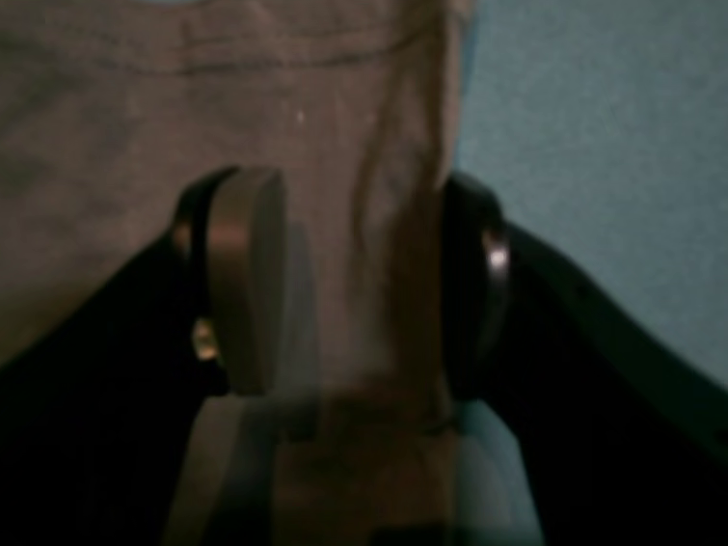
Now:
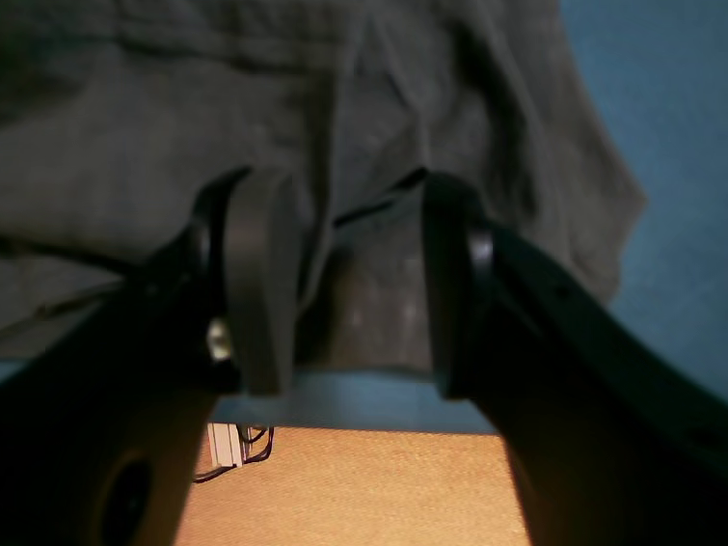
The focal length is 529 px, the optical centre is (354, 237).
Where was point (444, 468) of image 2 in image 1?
out of view
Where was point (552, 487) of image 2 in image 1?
on the gripper
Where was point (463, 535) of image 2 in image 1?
out of view
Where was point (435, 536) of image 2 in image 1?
out of view
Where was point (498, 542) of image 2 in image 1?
out of view
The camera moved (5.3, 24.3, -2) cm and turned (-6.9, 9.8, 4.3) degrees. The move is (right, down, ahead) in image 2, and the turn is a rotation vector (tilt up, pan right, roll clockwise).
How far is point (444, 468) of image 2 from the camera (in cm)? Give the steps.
In image 1: out of view, so can't triangulate
Depth ≈ 96.6 cm
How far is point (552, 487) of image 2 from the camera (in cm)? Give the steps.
In image 1: it moves with the camera, so can't triangulate
Depth ≈ 7.2 cm
